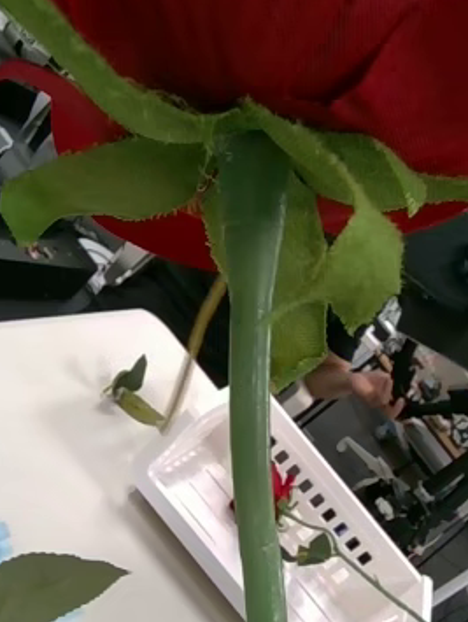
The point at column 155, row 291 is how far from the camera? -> 170.7 centimetres
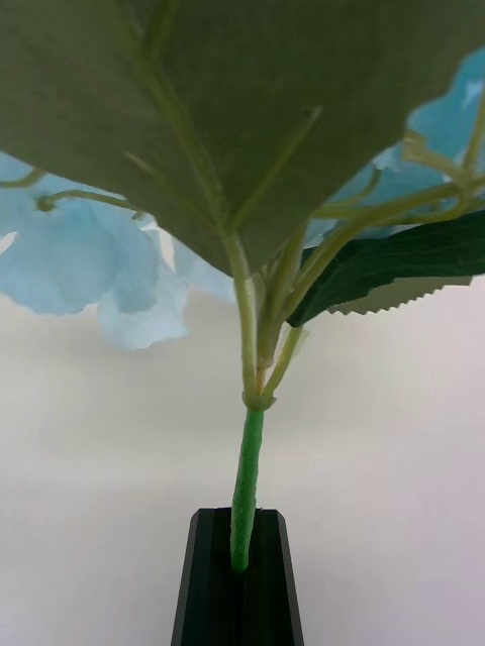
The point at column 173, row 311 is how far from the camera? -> 23.4 centimetres
